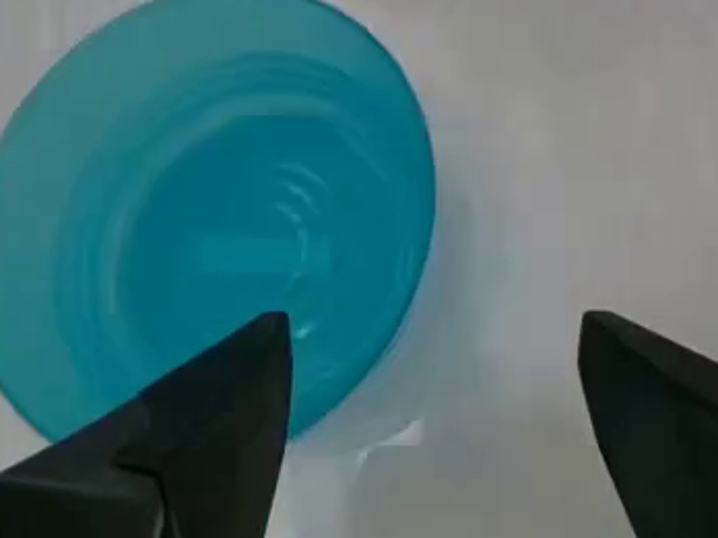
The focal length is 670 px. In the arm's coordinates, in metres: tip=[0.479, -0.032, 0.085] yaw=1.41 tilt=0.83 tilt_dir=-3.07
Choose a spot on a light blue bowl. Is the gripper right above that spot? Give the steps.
Light blue bowl: at (209, 192)
Going straight down, the gripper lands at: (474, 406)
Gap right in the image: about -0.068 m
Gap up in the image: about 0.061 m
Image right, in the arm's axes = (cos(yaw), sin(yaw)) = (cos(1.41), sin(1.41)) = (0.160, 0.987)
Image up, in the arm's axes = (-sin(yaw), cos(yaw)) = (-0.987, 0.160)
Move = gap right * image right + gap up * image up = -0.068 * (0.160, 0.987) + 0.061 * (-0.987, 0.160) = (-0.071, -0.057) m
Goal = tip + move = (0.479, -0.032) + (-0.071, -0.057) = (0.408, -0.089) m
Distance to move = sqrt((-0.071)^2 + (-0.057)^2) = 0.091 m
Lined up (within 0.02 m)? 0.091 >= 0.02, so no
